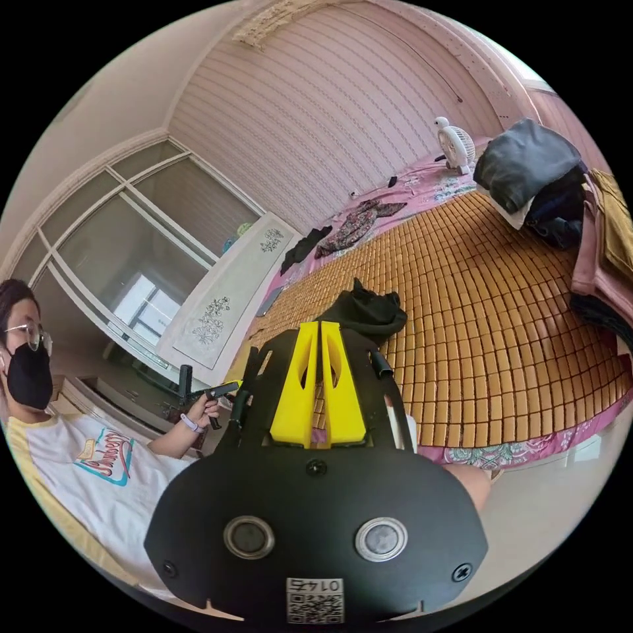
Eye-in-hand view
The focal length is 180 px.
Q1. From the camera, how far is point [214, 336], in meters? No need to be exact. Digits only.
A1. 1.3

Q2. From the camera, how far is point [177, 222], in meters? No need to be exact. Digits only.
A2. 1.4

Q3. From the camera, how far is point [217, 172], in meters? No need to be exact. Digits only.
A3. 1.5

